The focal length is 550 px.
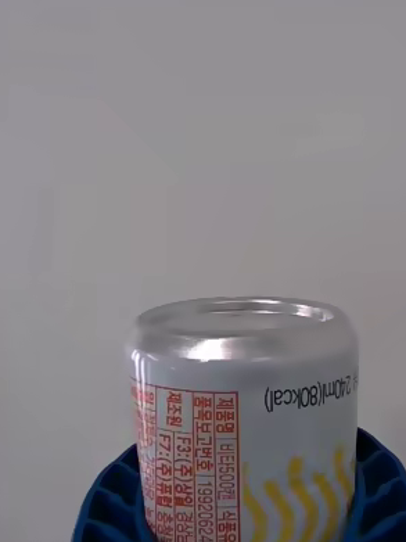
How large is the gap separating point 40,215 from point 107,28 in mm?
114

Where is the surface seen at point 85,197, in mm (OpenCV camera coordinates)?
(-67, -42, 319)

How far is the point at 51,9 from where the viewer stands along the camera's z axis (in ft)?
1.023

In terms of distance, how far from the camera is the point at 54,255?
336mm

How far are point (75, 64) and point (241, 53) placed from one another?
3.97 inches

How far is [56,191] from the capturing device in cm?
32.8

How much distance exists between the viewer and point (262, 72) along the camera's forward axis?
0.860ft

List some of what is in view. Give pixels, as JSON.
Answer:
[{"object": "can", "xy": [245, 455]}]

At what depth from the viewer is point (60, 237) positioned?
332 mm

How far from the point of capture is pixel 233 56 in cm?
26.7

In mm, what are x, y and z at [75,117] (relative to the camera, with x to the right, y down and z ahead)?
(-72, -87, 315)

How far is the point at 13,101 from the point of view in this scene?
33.3 cm

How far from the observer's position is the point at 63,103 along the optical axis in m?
0.317
